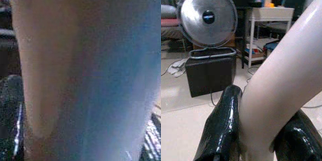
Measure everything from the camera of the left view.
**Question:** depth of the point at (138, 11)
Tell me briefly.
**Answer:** The depth is 61 mm.

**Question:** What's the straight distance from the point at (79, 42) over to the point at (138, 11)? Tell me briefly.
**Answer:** Roughly 12 mm.

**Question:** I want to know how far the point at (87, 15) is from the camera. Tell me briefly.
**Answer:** Its depth is about 60 mm.

